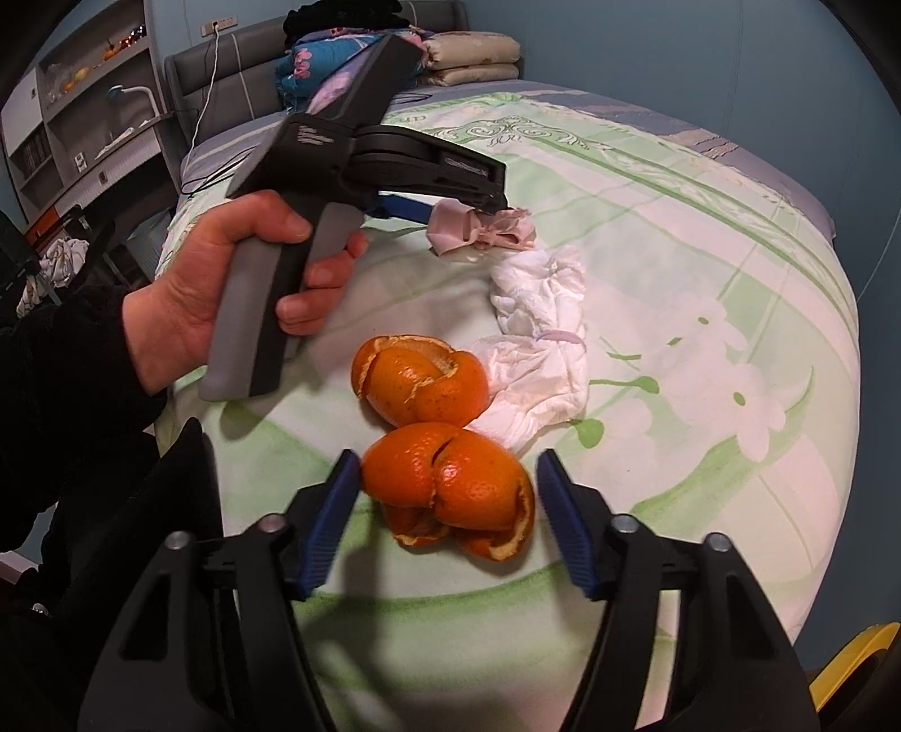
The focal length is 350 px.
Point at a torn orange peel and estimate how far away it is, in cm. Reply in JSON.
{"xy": [411, 379], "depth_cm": 13.7}
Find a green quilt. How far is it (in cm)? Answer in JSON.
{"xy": [721, 418], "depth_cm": 13.2}
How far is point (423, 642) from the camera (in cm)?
9.6
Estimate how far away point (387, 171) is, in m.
0.134
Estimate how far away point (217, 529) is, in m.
0.126
